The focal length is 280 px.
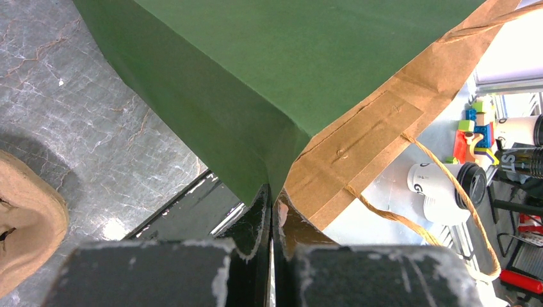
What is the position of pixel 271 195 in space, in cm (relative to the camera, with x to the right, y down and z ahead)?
(-0.2, 1.8, 12.2)

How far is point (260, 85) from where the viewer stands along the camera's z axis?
9.4 centimetres

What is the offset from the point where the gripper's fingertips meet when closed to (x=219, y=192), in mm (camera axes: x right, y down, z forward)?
(-71, 32, 211)

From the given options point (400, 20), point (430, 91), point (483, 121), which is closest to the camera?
point (400, 20)

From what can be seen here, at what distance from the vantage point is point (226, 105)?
113 millimetres

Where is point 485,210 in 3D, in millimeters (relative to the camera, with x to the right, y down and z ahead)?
(2148, 581, 2812)

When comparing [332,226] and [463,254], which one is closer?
[332,226]

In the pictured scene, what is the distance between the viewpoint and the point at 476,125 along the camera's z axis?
723mm

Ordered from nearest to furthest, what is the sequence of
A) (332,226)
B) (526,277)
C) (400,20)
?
(400,20)
(332,226)
(526,277)

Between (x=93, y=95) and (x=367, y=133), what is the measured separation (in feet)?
0.883

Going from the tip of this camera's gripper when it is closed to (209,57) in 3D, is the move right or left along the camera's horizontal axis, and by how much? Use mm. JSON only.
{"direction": "left", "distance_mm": 23}

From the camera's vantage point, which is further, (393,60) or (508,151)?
(508,151)

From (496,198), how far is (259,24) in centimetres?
372.2

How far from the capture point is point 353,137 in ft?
0.795

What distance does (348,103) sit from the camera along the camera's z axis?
91mm

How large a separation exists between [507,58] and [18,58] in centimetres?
90.2

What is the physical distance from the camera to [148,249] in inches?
1.30

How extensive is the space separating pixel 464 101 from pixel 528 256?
12.212 feet

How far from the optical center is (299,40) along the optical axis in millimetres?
106

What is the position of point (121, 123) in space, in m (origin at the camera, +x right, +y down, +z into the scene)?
(-0.164, -0.032, 0.292)

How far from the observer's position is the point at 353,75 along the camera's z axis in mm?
98

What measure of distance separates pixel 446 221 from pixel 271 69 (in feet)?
2.122

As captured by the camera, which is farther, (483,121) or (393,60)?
(483,121)

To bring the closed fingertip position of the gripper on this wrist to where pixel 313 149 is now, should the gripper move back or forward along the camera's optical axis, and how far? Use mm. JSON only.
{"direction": "forward", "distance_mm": 87}

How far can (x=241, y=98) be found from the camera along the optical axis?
102 millimetres

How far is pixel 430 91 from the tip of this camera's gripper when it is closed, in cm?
20.3

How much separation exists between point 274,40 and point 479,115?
2.682 ft
